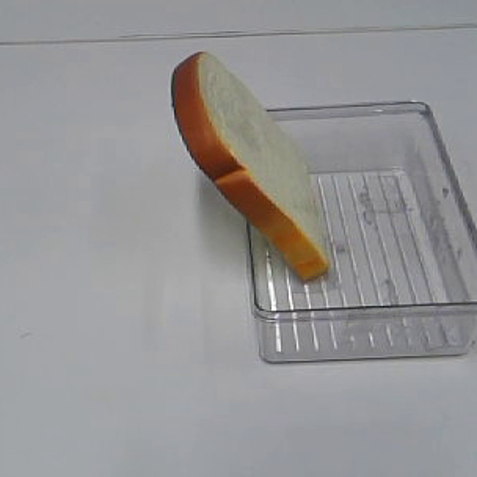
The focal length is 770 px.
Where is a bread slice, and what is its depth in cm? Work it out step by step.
Pixel: (231, 137)
Opposite edges: (175, 70), (326, 248)
Span in pixels = √((326 − 175)² + (248 − 70)²) = 233 px
Physical span ≈ 14.1 cm
Distance from the camera = focal length × physical span / span in pixels = 770 × 14.1 / 233 = 46.6 cm
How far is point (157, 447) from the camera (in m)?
0.419
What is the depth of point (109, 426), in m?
0.430
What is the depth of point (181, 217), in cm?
54.2
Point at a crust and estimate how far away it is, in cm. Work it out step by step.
Pixel: (308, 259)
Opposite edges: (175, 69), (303, 279)
Span in pixels = √((303 − 175)² + (279 − 69)²) = 246 px
Physical span ≈ 14.7 cm
Distance from the camera = focal length × physical span / span in pixels = 770 × 14.7 / 246 = 46.0 cm
